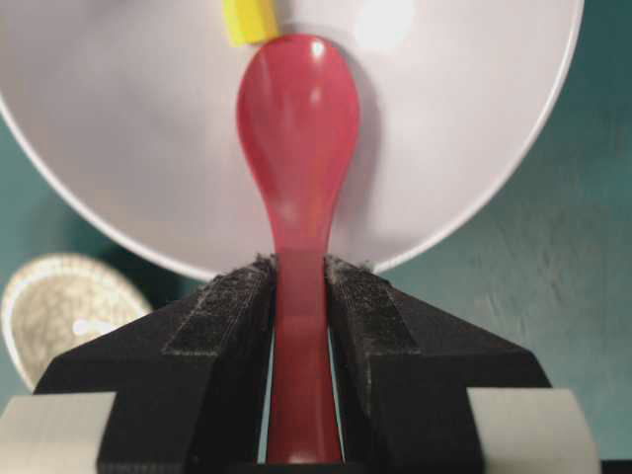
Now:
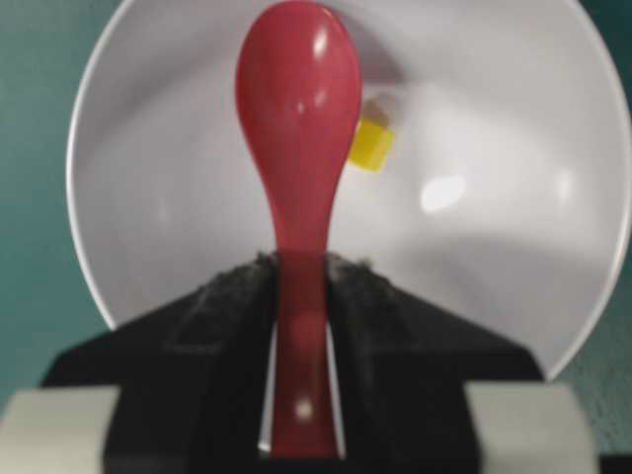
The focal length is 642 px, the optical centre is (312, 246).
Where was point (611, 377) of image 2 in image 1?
[560, 223]
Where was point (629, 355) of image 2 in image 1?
[581, 199]
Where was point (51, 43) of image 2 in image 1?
out of view
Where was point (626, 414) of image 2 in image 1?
[573, 262]
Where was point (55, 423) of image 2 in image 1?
on the gripper
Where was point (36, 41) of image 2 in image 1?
out of view
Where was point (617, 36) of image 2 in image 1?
out of view
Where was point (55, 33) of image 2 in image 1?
out of view
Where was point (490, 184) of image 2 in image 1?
out of view
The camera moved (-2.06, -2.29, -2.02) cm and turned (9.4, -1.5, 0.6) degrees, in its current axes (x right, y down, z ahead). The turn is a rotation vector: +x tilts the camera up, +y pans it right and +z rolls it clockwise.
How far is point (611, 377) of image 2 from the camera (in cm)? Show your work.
Same point in image 1: (560, 223)
Lens distortion: small
Without the rotation = (560, 223) rotated by (-9.4, 1.5, -0.6) degrees = (582, 326)
Shift in y = 326 - 377 = -51 px
Pixels from centre = 326 - 246 = 80 px
Depth = (focal length * move down - pixels from centre * move ahead) / shift = (642 * (-2.29) - 80 * (-2.02)) / (-51) = (-1470.18 - (-161.6)) / (-51) = -1308.58 / (-51) = 25.7 cm
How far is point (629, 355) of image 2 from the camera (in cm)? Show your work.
Same point in image 1: (581, 199)
Lens distortion: small
Without the rotation = (581, 199) rotated by (-9.4, 1.5, -0.6) degrees = (601, 302)
Shift in y = 302 - 355 = -53 px
Pixels from centre = 302 - 246 = 56 px
Depth = (focal length * move down - pixels from centre * move ahead) / shift = (642 * (-2.29) - 56 * (-2.02)) / (-53) = (-1470.18 - (-113.12)) / (-53) = -1357.06 / (-53) = 25.6 cm
